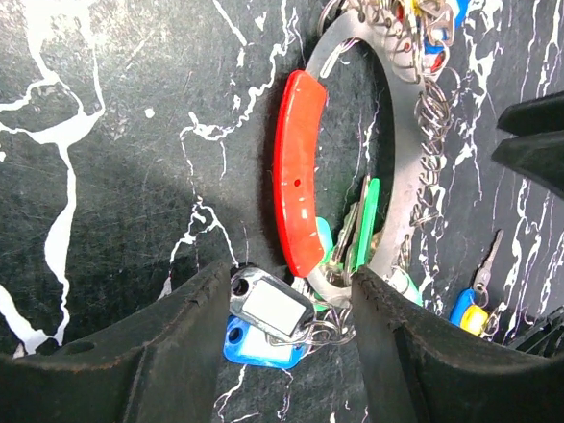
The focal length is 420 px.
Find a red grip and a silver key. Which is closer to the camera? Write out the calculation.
Red grip: at (304, 96), depth ≈ 15.4 cm
Silver key: at (484, 271), depth ≈ 31.8 cm
Compare the depths: 15.4 < 31.8
Closer to the camera: red grip
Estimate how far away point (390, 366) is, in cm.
8.7
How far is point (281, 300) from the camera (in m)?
0.177
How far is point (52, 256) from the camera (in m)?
0.121
